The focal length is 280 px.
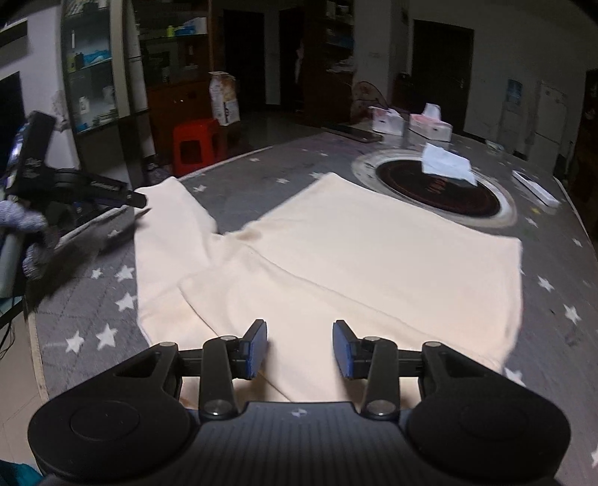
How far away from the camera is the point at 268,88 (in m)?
4.279

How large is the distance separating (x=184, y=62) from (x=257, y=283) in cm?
253.1

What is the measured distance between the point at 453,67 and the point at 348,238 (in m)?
4.921

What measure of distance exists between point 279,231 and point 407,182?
0.267 m

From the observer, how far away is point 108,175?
4.956 ft

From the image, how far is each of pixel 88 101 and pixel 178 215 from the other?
1.535m

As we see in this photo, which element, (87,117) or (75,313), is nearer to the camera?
(75,313)

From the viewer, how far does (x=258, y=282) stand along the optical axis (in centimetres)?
22.3

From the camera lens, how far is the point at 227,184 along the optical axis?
16.04 inches

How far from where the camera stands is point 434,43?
10.247 ft

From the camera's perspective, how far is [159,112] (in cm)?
168.1

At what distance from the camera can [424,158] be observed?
0.524 metres

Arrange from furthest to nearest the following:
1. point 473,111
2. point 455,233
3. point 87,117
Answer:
point 473,111 > point 87,117 > point 455,233

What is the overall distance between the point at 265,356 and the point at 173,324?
7.6 centimetres

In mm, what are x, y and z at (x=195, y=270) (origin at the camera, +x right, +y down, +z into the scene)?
(-92, 10, 235)

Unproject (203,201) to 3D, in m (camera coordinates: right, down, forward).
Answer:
(-0.131, -0.080, 0.362)

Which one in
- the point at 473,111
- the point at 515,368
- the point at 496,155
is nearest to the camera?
the point at 515,368

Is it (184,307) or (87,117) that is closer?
(184,307)

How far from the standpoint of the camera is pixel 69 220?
223 mm

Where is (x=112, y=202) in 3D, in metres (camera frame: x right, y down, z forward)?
(-0.211, -0.064, 0.259)

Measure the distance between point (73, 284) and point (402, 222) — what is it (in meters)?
0.379

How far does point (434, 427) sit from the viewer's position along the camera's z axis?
0.043 meters

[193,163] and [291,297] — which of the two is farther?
[193,163]
